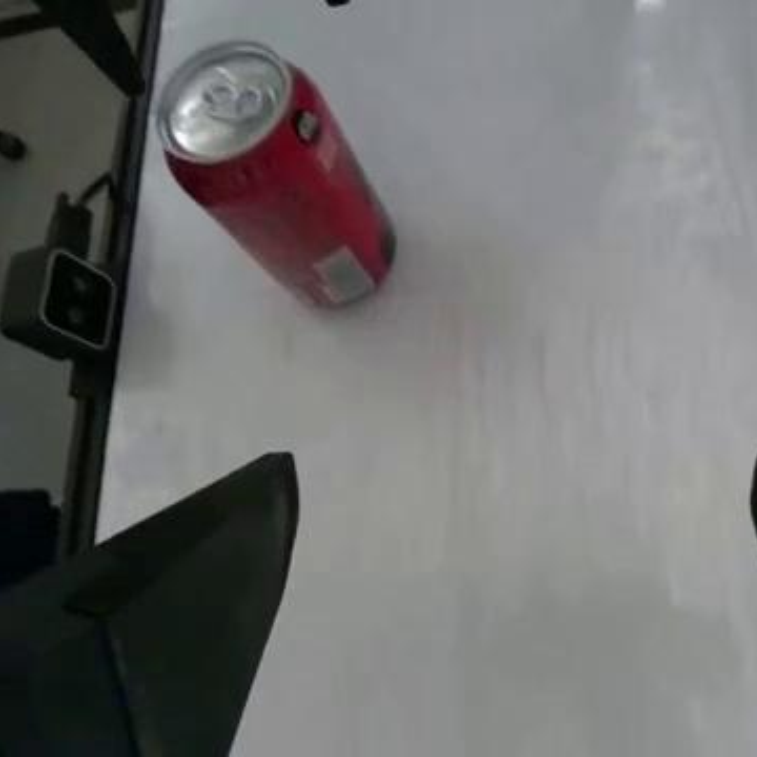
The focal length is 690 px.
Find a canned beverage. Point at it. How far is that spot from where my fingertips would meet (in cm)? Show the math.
Where the fingertips would meet: at (529, 496), depth ≈ 10.9 cm
Canned beverage: at (261, 160), depth ≈ 24.7 cm
Ahead = object depth - fingertip depth = 24.7 - 10.9 = 13.8 cm
Right of the fingertips ≈ -8.3 cm
Down from the fingertips ≈ -9.7 cm
Distance = √(ahead² + right² + down²) = √(13.8² + (-8.3)² + (-9.7)²) = 18.8 cm
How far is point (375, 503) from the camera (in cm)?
32.3
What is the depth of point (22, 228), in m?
1.615
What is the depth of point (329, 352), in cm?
35.3
